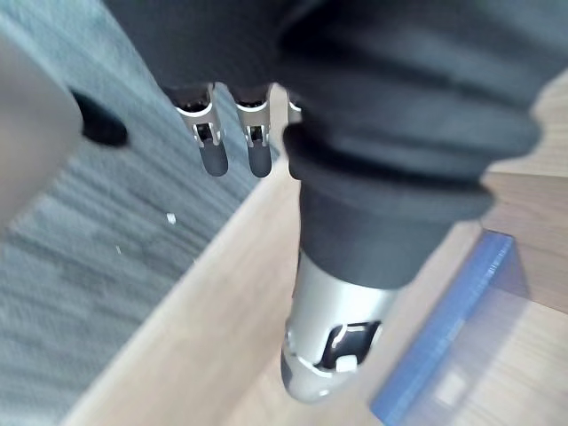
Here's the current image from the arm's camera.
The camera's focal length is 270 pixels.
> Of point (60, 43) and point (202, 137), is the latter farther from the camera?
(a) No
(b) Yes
(a)
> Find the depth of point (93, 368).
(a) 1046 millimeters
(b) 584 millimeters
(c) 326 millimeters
(b)
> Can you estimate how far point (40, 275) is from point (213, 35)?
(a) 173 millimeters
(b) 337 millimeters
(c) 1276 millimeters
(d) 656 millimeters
(d)
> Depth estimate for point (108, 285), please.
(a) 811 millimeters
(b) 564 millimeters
(b)
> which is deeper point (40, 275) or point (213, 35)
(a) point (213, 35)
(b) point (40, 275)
(b)
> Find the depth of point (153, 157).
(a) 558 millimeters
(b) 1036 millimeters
(a)
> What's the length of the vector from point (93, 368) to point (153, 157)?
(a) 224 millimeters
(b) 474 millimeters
(b)
